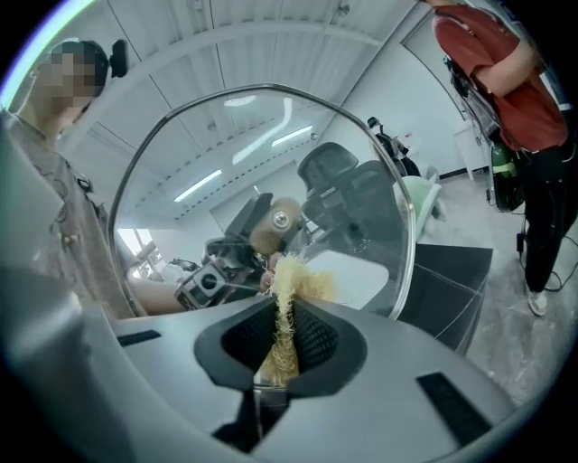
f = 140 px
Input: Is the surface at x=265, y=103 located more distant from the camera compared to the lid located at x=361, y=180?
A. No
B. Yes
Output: B.
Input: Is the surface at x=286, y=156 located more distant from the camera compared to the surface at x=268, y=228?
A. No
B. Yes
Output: B.
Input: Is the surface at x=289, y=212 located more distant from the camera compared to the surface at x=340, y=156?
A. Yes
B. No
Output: B.
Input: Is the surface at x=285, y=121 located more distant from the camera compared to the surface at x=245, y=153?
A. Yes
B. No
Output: B.
